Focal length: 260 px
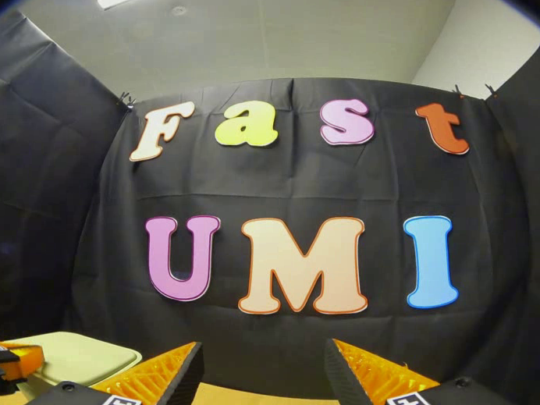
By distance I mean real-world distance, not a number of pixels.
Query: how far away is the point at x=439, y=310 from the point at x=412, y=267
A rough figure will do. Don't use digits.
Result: One hundred eighty-four millimetres
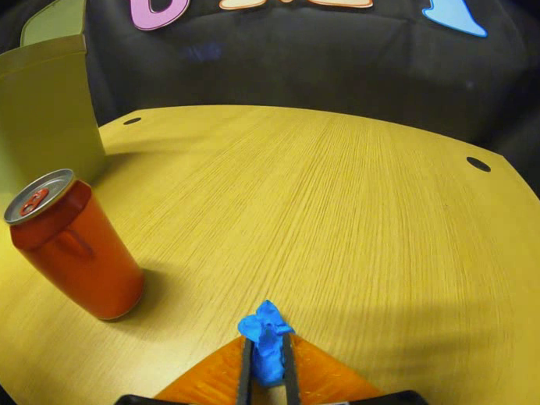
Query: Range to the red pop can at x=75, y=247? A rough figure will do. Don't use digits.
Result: One hundred fourteen millimetres
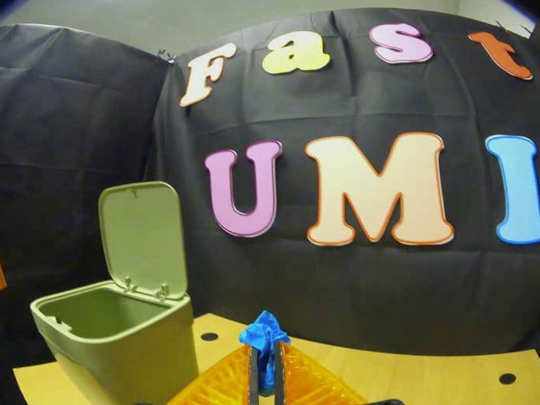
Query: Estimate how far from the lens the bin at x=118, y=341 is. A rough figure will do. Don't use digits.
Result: One hundred ninety-two millimetres
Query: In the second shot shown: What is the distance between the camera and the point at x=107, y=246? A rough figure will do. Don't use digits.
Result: One hundred forty millimetres
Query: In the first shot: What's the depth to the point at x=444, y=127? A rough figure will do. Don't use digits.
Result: Seven hundred ninety-two millimetres
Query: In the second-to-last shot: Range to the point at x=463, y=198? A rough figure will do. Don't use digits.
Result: Two hundred eighty-seven millimetres
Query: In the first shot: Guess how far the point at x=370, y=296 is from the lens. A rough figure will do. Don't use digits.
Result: Six hundred twenty-four millimetres
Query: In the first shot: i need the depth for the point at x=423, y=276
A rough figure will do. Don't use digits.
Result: Six hundred five millimetres
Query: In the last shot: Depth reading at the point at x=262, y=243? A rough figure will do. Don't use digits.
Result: Seven hundred forty-two millimetres
